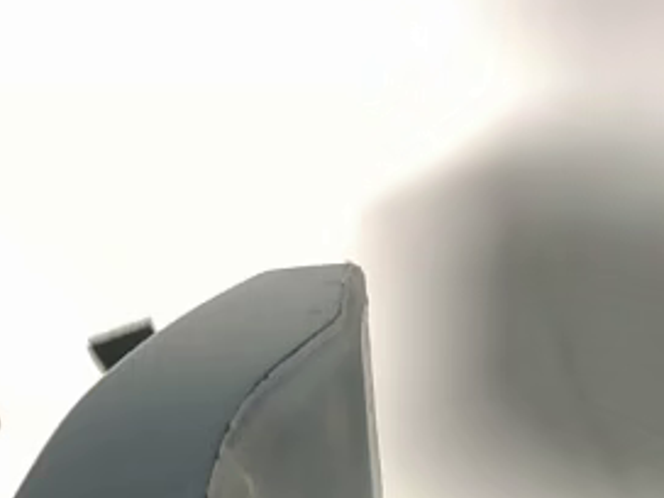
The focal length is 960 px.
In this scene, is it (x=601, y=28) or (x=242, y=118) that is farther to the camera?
(x=242, y=118)

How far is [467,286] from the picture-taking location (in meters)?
0.218

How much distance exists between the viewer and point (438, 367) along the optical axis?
22.7 cm

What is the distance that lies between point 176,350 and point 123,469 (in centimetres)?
1.8

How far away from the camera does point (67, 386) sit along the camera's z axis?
0.249 meters

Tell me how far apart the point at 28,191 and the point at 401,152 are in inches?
3.47

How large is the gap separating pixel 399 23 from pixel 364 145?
26 mm

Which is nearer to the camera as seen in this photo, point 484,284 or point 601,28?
point 601,28

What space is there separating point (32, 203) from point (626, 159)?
134 mm

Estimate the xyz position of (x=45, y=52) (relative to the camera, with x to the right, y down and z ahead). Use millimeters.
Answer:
(-61, -42, 212)

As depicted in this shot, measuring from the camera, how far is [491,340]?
0.729ft

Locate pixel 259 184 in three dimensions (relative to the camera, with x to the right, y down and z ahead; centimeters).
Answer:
(-1.6, -1.4, 21.6)

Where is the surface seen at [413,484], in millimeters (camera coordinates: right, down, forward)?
(21, 61, 243)

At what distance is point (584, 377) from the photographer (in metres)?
0.222

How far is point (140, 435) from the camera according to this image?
8.8cm

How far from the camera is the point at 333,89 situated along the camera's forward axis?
20.4 cm

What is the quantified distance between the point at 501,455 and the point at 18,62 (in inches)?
5.72

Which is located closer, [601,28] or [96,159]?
[601,28]

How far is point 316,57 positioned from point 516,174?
0.159 feet

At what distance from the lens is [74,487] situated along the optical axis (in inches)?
3.28

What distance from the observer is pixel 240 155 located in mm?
214
